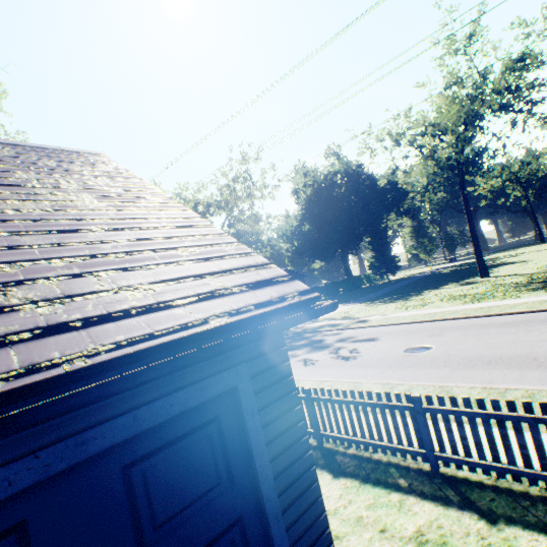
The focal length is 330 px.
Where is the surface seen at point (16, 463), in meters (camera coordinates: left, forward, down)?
(1.56, 1.97, 1.15)

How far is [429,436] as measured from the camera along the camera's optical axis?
18.6 ft

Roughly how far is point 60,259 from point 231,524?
2897 mm

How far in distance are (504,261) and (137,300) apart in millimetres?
51002

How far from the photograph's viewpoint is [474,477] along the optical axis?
209 inches

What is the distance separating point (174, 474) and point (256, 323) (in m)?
1.43

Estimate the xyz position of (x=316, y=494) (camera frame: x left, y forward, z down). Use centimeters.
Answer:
(-46, 359, 240)

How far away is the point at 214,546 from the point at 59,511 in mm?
1323

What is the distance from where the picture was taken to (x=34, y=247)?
3195 mm

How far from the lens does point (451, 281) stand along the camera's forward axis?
1382 inches

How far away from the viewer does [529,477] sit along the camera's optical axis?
477 cm

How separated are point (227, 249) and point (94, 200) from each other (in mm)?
2220

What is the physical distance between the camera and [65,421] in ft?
7.13

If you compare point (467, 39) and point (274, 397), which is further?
point (467, 39)

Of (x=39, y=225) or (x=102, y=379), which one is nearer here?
(x=102, y=379)

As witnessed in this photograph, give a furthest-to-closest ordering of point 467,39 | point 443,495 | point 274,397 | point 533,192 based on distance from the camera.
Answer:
point 533,192 → point 467,39 → point 443,495 → point 274,397

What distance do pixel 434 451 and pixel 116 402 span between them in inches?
218

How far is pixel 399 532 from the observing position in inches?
181

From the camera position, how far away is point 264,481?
316 centimetres

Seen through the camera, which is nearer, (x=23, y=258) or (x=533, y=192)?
(x=23, y=258)

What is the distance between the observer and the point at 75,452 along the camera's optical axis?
2178mm

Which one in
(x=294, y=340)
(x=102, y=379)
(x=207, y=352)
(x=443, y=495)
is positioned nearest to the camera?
(x=102, y=379)

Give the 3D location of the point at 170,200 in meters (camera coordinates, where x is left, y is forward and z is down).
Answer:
(1.85, 5.76, -1.30)
